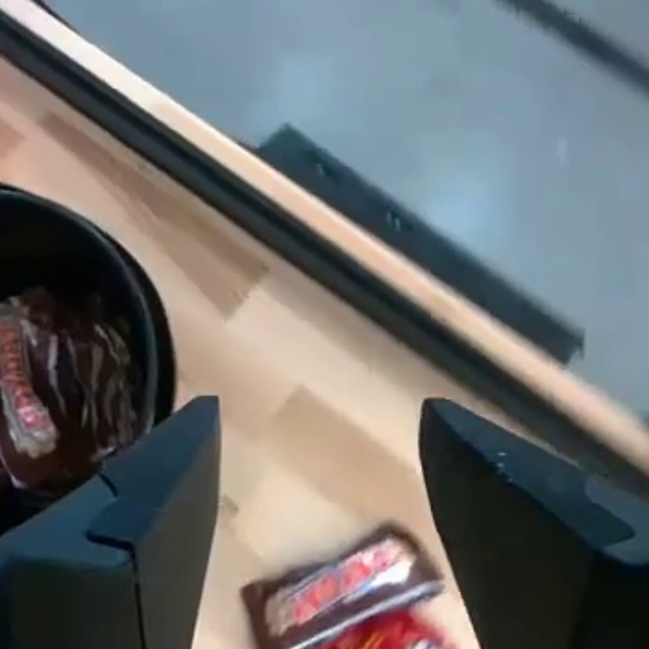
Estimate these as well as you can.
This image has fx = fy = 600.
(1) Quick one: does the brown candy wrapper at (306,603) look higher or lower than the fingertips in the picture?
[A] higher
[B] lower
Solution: [B]
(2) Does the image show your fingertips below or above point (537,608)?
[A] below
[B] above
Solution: [B]
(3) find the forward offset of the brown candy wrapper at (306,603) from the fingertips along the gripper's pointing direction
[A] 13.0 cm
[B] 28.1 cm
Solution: [A]
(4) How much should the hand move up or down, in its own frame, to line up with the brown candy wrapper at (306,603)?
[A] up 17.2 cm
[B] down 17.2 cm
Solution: [B]
